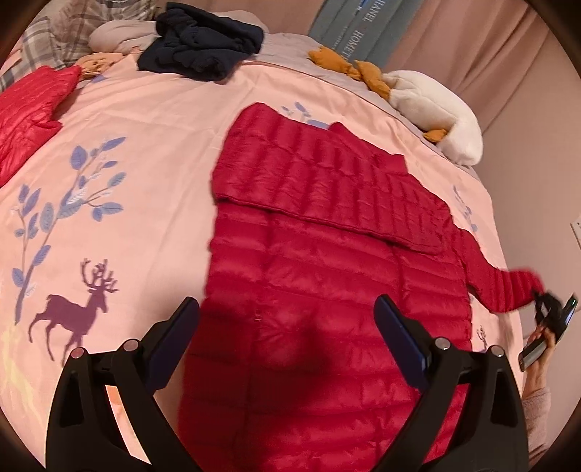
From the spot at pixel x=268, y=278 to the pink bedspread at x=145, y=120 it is 32.4 cm.
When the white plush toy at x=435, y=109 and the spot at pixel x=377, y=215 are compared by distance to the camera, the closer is the spot at pixel x=377, y=215.
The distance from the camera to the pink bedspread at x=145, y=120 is 27.7 cm.
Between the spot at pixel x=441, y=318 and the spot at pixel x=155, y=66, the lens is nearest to the spot at pixel x=441, y=318.
